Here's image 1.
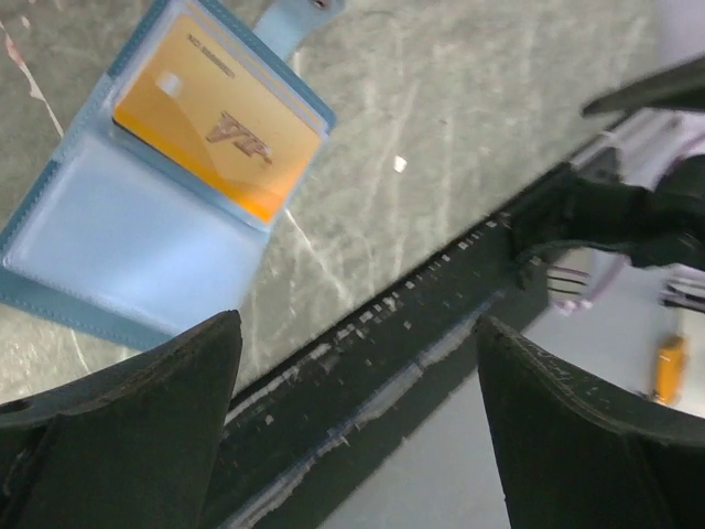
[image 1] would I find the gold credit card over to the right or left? Left
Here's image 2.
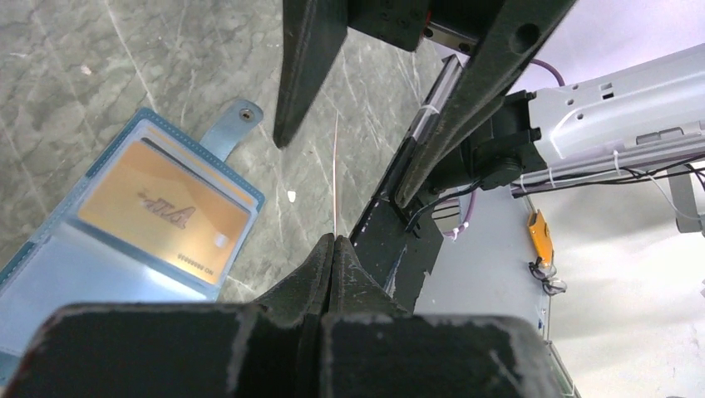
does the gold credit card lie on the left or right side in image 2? Left
